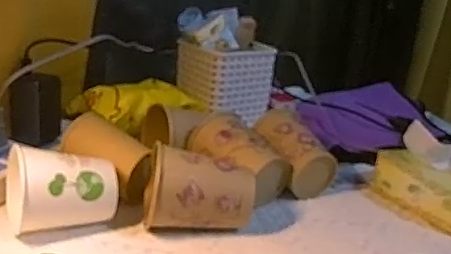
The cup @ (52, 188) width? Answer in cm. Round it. I'd estimate 6 cm.
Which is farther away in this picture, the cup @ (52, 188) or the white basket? The white basket, I'd say.
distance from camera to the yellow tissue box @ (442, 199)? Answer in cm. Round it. That's 46 cm.
